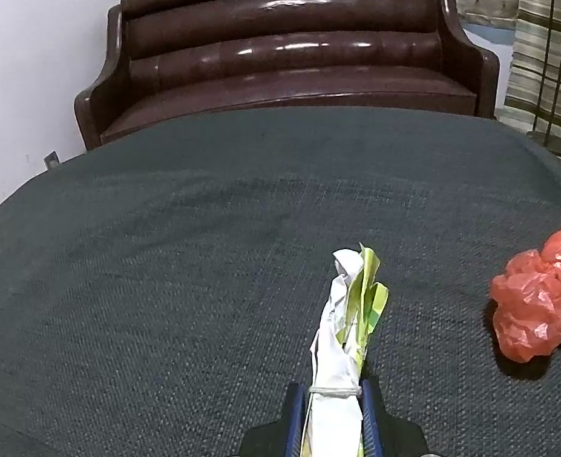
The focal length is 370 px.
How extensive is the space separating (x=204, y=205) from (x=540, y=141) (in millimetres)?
1698

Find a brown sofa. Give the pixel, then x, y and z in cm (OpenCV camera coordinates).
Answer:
(290, 47), at (2.1, -88.0, 165.1)

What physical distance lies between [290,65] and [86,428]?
1780 millimetres

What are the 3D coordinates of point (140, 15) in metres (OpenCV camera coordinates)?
(-0.746, -1.124, 1.598)

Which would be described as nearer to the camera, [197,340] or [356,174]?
[197,340]

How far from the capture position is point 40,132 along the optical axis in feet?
4.82

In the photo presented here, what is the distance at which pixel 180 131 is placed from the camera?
1.406ft

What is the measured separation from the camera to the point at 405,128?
36.7cm

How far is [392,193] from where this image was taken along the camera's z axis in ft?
0.79

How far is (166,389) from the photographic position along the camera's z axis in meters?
0.14

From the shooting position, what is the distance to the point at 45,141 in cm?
150.0

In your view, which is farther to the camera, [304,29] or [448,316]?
[304,29]

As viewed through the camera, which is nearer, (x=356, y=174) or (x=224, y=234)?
(x=224, y=234)

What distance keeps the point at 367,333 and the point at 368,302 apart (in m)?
0.01

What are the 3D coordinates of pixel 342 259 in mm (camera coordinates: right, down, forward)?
(22, 11, 129)

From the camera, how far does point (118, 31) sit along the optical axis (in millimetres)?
1564

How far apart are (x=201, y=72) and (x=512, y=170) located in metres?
1.67

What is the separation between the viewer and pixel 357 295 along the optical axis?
0.12 metres
